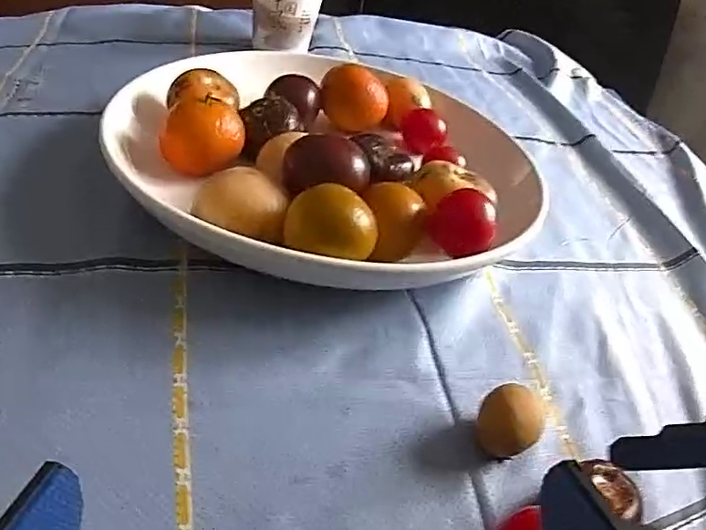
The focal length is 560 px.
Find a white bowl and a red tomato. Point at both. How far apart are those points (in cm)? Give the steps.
White bowl: pixel (133, 116), depth ≈ 30.2 cm
Red tomato: pixel (462, 219), depth ≈ 23.6 cm
Offset across the image ≈ 18.5 cm
Depth offset = 30.2 − 23.6 = 6.6 cm
Straight-line distance = √(offset across the image² + depth offset²) = √(18.5² + 6.6²) = 19.6 cm
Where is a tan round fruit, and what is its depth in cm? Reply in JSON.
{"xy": [513, 417], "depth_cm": 19.5}
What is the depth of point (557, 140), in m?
0.453
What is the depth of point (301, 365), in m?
0.224
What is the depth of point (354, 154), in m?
0.248
